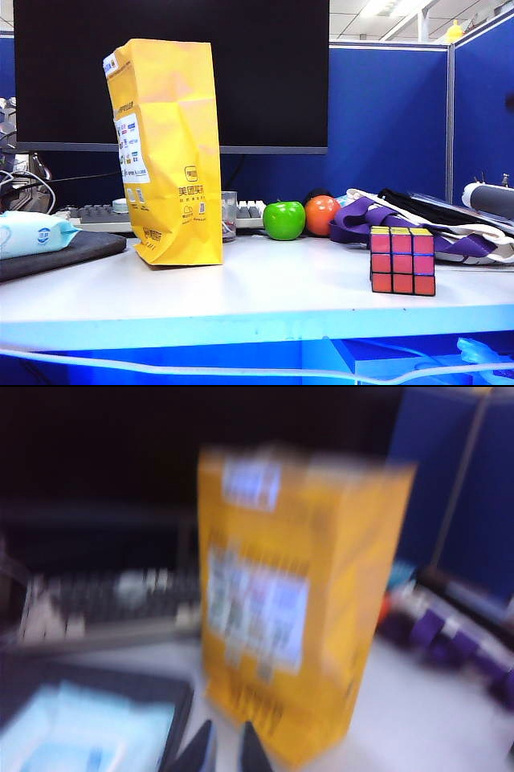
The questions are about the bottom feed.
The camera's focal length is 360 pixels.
(1) Is the bag at (297, 605) on the gripper's right or left side? Answer in JSON.
Solution: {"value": "right"}
(2) Along the direction of approach, how far does the bag at (297, 605) lie ahead of the tips? Measure in cm. Answer in JSON.
Solution: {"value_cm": 18.2}
